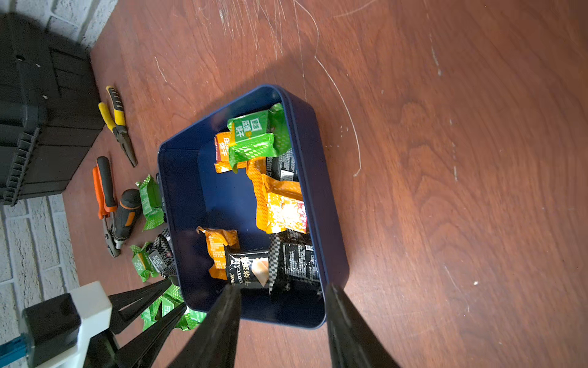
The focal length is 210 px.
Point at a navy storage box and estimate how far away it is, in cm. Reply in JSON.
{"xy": [207, 198], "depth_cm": 29.1}
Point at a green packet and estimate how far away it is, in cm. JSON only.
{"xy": [258, 129], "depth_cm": 19.1}
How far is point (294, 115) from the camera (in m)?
0.161
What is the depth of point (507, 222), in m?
0.141
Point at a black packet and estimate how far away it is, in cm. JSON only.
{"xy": [248, 274], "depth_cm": 23.1}
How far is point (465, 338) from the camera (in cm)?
15.8
